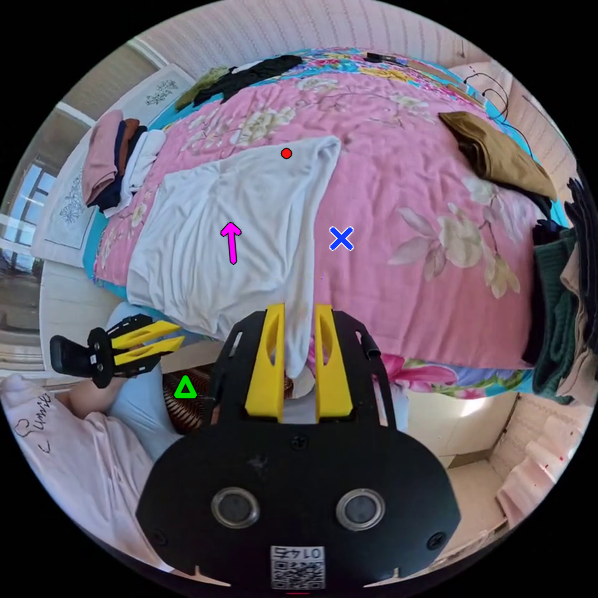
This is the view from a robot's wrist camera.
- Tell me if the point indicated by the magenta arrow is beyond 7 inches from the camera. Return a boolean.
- True
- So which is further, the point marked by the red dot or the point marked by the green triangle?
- The point marked by the green triangle
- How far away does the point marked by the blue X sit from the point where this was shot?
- 7.9 inches
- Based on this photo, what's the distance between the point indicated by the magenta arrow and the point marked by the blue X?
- 6.7 inches
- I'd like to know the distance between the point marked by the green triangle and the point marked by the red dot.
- 25.2 inches
